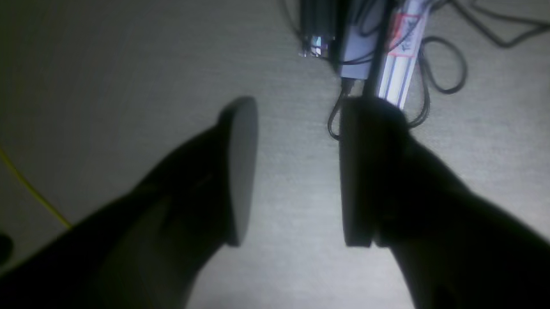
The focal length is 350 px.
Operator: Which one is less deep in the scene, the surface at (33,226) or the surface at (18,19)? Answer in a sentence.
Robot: Pretty sure it's the surface at (18,19).
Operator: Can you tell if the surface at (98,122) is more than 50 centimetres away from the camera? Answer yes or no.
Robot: No.
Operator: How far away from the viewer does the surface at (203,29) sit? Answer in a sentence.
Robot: It's 23.7 centimetres away.
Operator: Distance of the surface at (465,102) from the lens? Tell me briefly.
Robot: Estimated at 24.1 centimetres.
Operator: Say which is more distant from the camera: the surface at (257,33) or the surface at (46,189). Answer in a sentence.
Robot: The surface at (46,189) is the farther one.
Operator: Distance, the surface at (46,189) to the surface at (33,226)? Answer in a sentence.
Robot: I'd say 4.5 centimetres.
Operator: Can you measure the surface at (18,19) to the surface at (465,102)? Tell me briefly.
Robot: About 31.5 centimetres apart.
